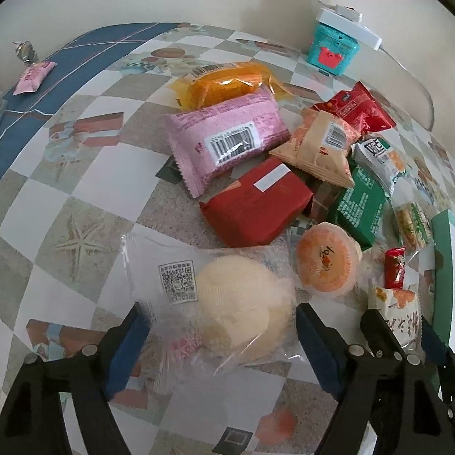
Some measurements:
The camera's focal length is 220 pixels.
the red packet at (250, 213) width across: 0.04 metres
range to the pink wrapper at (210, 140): 0.13 metres
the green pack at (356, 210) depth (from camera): 0.14 metres
